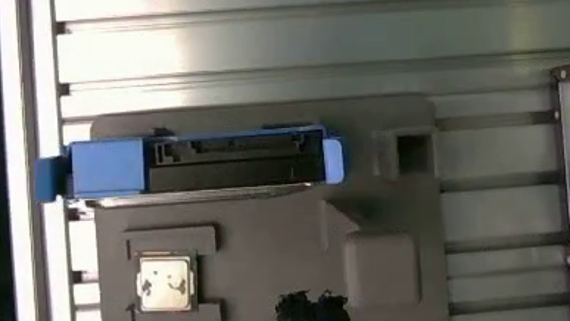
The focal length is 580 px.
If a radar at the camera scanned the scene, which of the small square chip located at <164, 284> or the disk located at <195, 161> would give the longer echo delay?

the small square chip

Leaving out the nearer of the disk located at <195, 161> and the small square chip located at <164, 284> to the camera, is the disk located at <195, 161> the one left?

no

